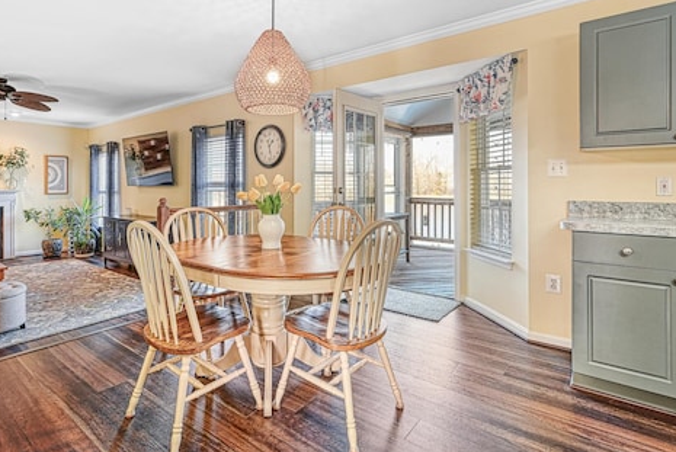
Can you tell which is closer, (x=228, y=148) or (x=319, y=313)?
(x=319, y=313)

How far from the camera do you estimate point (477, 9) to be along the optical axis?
2.92 meters

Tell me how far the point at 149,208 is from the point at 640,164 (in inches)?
240

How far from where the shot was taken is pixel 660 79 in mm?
2309

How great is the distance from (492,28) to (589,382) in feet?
8.01

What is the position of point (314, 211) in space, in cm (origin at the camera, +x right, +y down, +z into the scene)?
(-27, -17, 421)

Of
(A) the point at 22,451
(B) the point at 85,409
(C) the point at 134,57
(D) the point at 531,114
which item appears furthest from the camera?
(C) the point at 134,57

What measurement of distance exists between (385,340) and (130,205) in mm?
5407

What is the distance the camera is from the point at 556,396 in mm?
2353

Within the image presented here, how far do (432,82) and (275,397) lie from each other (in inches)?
120

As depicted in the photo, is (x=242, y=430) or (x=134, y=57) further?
(x=134, y=57)

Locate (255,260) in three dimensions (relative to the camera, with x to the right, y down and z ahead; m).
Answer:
(-0.43, 0.17, 2.02)

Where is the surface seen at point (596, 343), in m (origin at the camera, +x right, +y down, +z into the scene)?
(1.36, 0.61, 2.36)

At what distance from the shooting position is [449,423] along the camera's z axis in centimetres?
204

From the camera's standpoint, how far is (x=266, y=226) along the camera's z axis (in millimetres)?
2358

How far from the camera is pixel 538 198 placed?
2.97m

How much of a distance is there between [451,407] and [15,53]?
459 cm

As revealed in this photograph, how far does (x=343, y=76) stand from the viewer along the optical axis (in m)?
3.89

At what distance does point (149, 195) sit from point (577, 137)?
227 inches

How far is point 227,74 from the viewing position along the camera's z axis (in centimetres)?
441

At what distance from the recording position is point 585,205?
2812 millimetres

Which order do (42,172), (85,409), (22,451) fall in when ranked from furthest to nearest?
(42,172)
(85,409)
(22,451)

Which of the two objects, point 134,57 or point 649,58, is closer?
point 649,58
